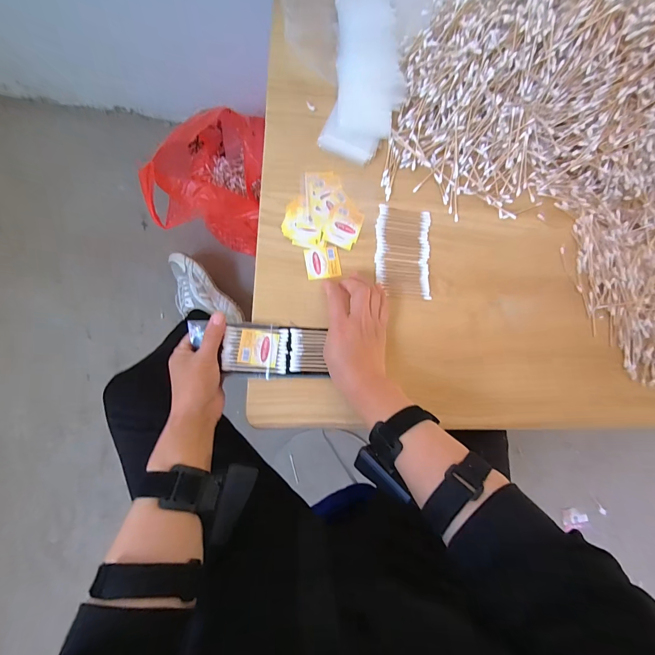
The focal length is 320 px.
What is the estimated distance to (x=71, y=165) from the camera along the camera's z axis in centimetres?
90.5

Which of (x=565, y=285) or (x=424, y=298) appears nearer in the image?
(x=424, y=298)

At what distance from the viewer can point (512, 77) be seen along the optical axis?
0.436 m

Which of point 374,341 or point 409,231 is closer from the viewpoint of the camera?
point 374,341

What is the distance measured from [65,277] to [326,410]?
848 mm

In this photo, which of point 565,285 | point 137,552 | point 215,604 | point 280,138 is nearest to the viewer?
point 137,552

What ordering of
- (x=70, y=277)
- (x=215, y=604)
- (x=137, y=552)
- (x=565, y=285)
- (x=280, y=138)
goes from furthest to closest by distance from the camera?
1. (x=70, y=277)
2. (x=565, y=285)
3. (x=280, y=138)
4. (x=215, y=604)
5. (x=137, y=552)

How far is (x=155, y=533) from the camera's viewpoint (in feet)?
0.857

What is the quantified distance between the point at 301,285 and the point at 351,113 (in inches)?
9.48

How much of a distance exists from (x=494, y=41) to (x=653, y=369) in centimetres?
50.5

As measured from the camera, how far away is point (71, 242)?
849 mm

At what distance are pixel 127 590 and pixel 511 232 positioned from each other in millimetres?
577

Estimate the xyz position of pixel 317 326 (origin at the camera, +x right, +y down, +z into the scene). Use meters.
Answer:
(-0.012, -0.001, 0.385)

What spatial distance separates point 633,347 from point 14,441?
4.194 feet

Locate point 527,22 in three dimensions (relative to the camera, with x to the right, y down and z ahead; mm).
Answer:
(263, -401, 417)

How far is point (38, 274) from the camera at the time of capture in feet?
2.684

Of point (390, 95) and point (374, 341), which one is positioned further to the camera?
point (390, 95)

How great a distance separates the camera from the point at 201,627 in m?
0.286

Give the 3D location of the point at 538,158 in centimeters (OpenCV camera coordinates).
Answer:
(31.1, -24.8, 46.5)

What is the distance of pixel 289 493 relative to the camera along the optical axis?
1.391ft

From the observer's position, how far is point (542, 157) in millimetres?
463

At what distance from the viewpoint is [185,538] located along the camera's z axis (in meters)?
0.271

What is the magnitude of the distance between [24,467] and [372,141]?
3.506 ft
